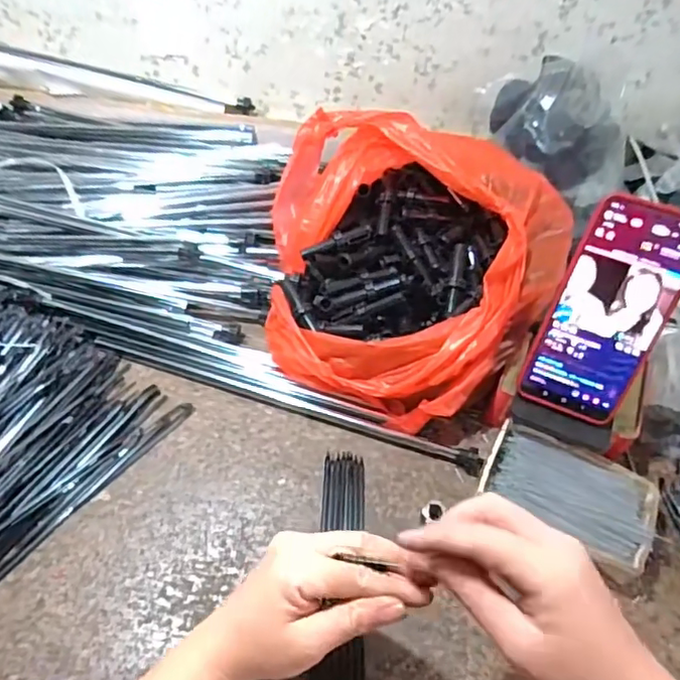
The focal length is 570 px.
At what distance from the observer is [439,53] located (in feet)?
2.298

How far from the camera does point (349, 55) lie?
0.706m

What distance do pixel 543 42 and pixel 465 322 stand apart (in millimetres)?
404

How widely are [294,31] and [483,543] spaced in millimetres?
619

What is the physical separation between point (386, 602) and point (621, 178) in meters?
0.575

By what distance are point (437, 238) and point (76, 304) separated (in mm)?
357

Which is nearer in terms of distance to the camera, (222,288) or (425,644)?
(425,644)

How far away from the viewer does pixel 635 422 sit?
19.14 inches

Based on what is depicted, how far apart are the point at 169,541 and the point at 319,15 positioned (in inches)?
22.69

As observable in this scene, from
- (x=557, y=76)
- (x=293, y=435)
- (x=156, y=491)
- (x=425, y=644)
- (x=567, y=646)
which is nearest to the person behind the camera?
(x=567, y=646)

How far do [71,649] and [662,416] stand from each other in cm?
51.5

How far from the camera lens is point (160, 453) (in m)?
0.476

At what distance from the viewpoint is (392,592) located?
29.2 centimetres

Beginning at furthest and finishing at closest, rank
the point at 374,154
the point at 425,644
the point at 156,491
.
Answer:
the point at 374,154, the point at 156,491, the point at 425,644

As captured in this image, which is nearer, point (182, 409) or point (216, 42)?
point (182, 409)

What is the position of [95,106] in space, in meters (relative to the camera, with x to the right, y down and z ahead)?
(-0.304, -0.287, 0.730)

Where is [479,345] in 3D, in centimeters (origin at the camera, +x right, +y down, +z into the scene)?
(11.2, 0.6, 47.3)

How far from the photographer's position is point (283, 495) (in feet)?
1.519

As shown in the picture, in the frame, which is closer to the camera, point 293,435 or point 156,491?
point 156,491

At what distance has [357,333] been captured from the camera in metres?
0.521

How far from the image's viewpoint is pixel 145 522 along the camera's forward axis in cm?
43.6

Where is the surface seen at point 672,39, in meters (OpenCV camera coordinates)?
(0.362, -0.324, 0.680)

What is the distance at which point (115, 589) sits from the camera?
400 mm
